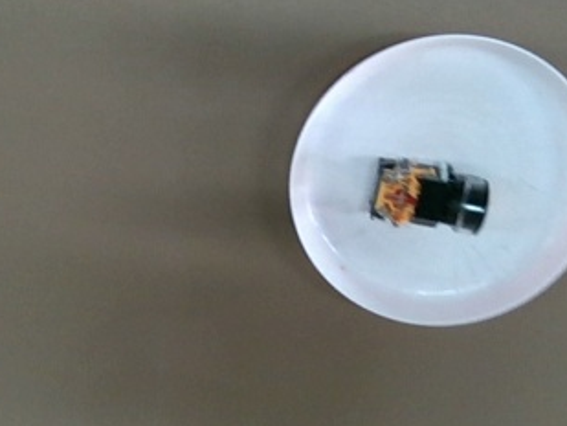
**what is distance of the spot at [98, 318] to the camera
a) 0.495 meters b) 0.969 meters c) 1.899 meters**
a) 0.495 meters

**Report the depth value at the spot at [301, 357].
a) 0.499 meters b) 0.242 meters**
a) 0.499 meters

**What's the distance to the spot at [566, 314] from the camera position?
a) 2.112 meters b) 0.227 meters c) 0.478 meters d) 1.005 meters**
c) 0.478 meters

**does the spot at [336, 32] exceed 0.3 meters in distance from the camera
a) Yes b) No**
a) Yes

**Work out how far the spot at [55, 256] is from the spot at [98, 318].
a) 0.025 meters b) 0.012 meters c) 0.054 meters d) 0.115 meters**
c) 0.054 meters

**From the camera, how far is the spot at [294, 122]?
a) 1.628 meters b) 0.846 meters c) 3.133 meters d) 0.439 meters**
d) 0.439 meters

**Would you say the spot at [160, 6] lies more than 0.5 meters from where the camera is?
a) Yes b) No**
b) No

